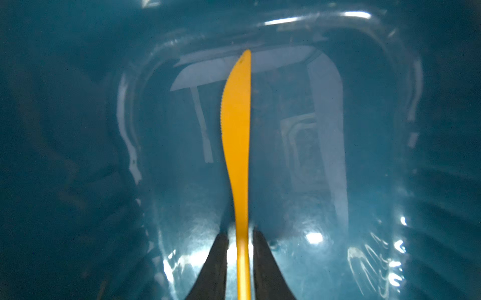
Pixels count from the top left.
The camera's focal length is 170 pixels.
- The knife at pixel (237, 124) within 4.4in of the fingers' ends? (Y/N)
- Y
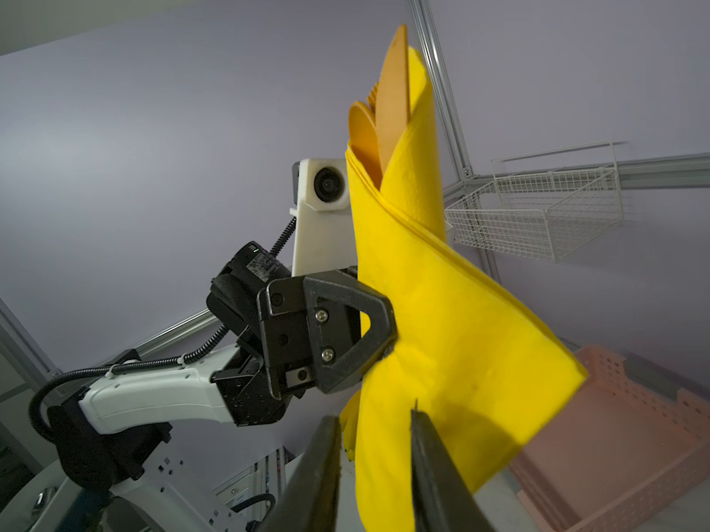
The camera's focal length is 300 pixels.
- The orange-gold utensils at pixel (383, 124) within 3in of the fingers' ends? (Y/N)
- N
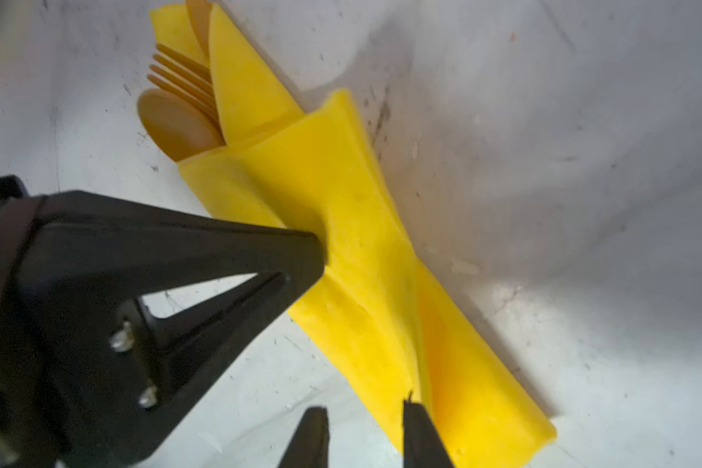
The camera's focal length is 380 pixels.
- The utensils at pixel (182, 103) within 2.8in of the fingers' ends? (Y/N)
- N
